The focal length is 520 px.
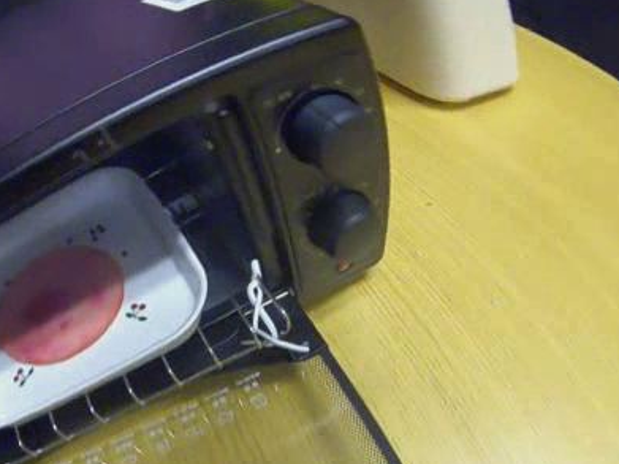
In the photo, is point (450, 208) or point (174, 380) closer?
point (174, 380)

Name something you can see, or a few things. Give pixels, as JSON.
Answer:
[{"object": "table", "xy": [600, 347]}]

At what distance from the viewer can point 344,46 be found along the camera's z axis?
0.169m

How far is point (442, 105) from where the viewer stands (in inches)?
14.44

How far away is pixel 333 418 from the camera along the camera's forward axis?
0.733ft

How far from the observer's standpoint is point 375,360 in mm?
243

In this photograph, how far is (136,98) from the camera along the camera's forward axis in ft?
0.467

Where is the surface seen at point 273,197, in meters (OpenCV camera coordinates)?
(-0.013, -0.014, 0.194)

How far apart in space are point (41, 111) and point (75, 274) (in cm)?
10.8

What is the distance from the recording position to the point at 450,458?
0.209 metres

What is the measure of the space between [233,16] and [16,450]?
0.716 feet

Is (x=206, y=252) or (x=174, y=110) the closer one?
(x=174, y=110)

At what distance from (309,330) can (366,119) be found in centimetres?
10.9

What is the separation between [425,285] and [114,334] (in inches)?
6.22

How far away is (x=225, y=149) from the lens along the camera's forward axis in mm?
173

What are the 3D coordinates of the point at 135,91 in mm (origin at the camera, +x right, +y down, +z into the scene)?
(-46, -50, 146)

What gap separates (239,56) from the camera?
152 millimetres
